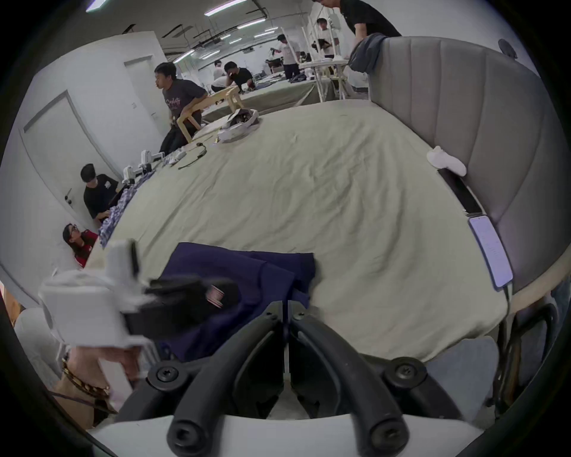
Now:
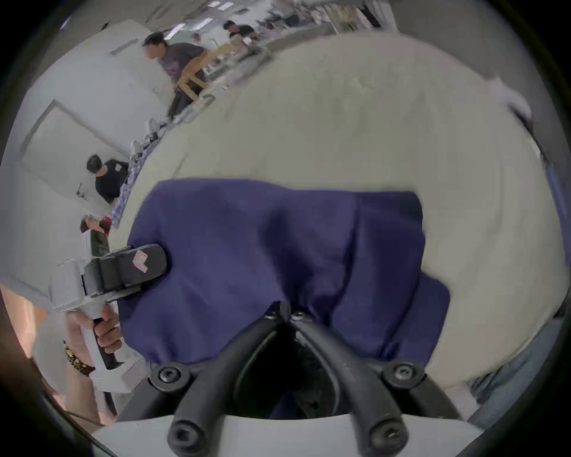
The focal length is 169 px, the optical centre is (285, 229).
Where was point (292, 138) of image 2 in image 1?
[254, 214]
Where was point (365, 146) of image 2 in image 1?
[294, 226]
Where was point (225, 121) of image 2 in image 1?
[212, 183]
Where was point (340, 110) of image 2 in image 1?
[287, 196]
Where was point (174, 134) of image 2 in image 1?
[167, 174]
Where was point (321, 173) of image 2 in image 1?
[265, 242]
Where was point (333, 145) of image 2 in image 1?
[276, 223]
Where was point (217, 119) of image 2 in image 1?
[206, 178]
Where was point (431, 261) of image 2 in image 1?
[318, 295]
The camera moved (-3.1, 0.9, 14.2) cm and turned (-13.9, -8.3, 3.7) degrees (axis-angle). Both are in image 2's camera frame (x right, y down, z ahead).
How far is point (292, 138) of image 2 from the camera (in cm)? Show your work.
Same point in image 1: (254, 214)
Lens distortion: too large to triangulate
Depth by eye ≈ 21.5 cm
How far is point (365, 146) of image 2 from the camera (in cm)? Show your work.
Same point in image 1: (294, 226)
Lens distortion: too large to triangulate
Depth by eye ≈ 16.4 cm
